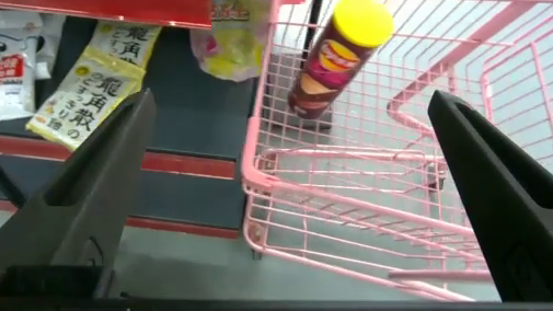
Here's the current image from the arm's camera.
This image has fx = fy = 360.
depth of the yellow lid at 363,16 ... 39.2 centimetres
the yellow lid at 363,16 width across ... 6.6 centimetres
